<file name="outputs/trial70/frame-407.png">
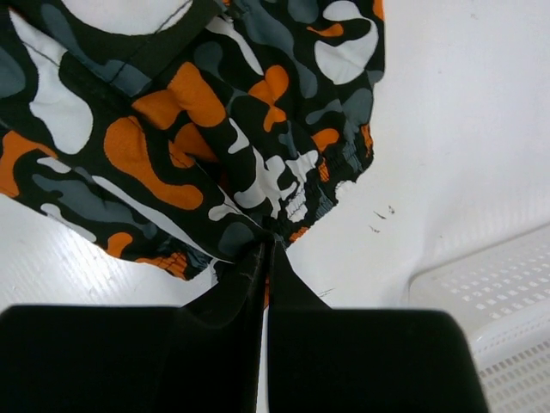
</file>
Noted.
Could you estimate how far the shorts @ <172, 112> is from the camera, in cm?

17.2

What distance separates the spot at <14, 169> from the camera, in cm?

16.5

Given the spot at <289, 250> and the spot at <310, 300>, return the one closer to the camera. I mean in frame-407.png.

spot at <310, 300>

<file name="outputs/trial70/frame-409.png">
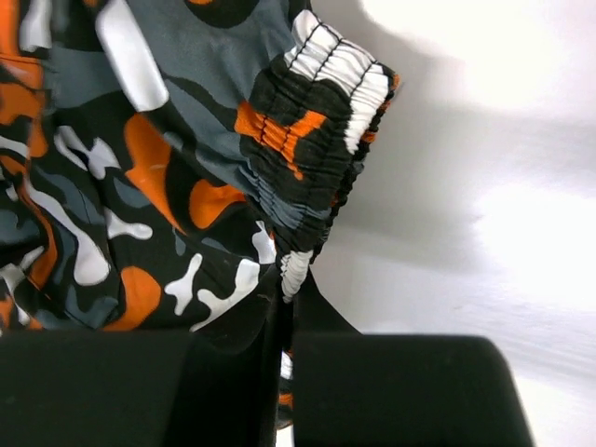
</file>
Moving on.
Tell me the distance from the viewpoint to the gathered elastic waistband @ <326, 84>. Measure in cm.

9.9

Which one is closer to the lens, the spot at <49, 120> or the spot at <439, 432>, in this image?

spot at <439, 432>

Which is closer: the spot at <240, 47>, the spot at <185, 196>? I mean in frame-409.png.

spot at <240, 47>

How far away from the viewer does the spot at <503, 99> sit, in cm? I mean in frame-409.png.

10.4

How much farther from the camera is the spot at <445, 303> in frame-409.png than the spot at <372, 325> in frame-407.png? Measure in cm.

11.6

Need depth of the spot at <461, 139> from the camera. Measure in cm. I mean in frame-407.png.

27.9

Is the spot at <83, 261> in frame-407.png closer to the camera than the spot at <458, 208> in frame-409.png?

no

